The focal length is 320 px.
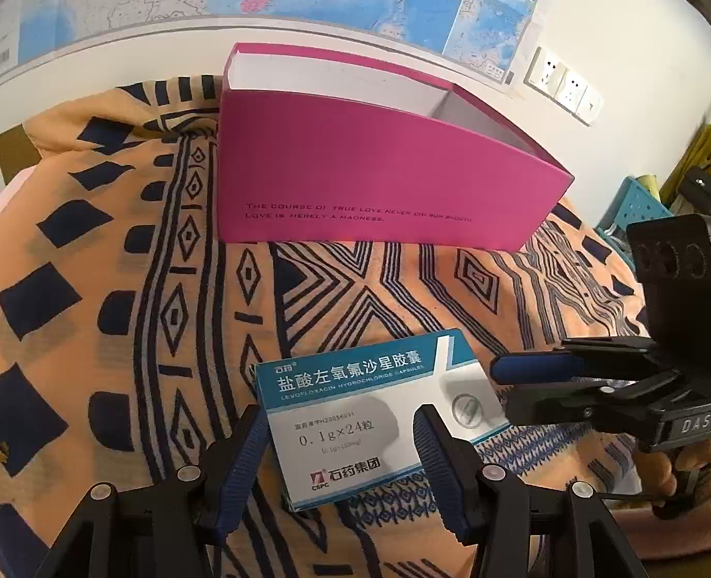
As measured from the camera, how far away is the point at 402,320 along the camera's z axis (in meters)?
0.192

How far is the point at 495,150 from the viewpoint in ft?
0.634

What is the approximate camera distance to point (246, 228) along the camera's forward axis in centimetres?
19.7

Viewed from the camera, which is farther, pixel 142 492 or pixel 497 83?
pixel 497 83

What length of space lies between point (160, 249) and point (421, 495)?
0.207m

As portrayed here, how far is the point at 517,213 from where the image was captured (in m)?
0.254

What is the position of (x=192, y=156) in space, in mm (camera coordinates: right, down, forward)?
(-161, -139, 272)

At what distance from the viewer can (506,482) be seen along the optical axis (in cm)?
6.5

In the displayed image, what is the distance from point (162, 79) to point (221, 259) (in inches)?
11.71

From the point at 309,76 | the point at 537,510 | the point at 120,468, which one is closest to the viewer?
the point at 537,510

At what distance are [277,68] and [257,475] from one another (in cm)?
38.5

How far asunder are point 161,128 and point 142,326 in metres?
0.287

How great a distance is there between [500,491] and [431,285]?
0.168 metres

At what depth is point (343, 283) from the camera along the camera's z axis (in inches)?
7.87

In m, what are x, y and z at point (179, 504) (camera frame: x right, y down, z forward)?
(-0.041, 0.049, 0.054)

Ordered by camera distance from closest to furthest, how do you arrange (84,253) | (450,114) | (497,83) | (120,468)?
(120,468)
(84,253)
(450,114)
(497,83)

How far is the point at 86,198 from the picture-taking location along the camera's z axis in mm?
196

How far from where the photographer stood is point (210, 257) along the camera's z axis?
0.186 metres

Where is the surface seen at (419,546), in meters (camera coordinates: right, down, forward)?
(0.030, 0.110, 0.103)

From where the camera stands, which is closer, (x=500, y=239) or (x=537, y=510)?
(x=537, y=510)

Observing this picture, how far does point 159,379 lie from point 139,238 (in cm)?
11.1

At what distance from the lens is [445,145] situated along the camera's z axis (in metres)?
0.182

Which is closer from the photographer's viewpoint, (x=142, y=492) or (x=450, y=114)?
(x=142, y=492)
